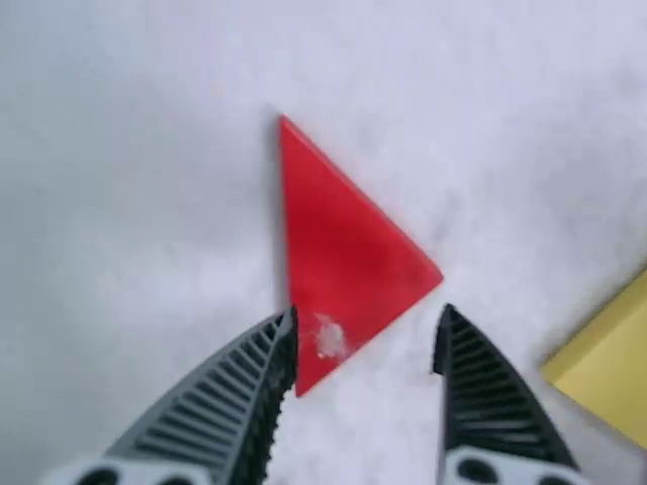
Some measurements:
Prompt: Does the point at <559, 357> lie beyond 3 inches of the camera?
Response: yep

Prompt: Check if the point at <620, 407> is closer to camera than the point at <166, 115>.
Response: nope

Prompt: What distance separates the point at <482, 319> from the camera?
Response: 6 inches

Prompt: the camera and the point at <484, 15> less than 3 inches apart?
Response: nope

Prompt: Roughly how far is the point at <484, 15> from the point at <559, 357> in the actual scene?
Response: 4 inches

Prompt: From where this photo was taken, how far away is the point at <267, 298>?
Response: 6 inches

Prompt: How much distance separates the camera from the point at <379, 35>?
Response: 5 inches

